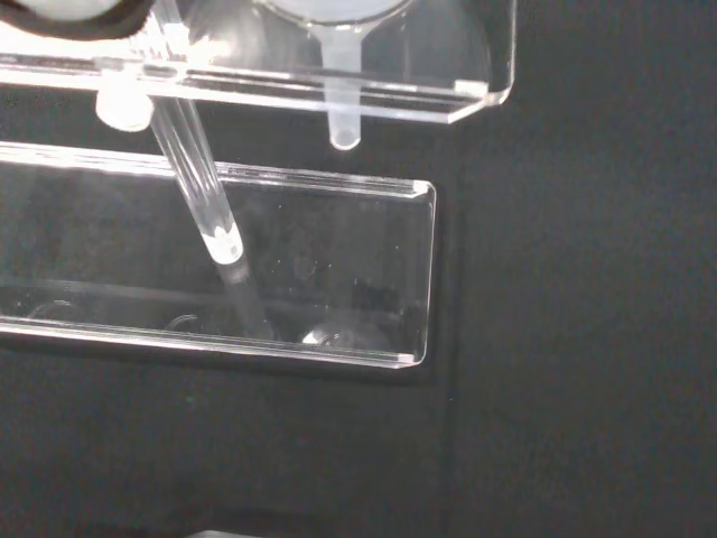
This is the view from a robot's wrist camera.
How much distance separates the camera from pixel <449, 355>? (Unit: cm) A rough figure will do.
Roughly 31 centimetres

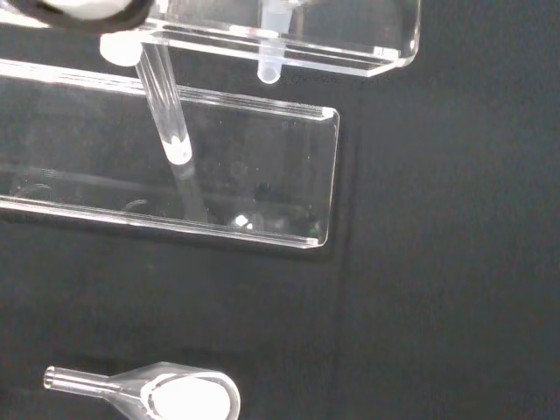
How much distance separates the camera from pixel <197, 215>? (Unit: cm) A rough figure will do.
Roughly 33 centimetres

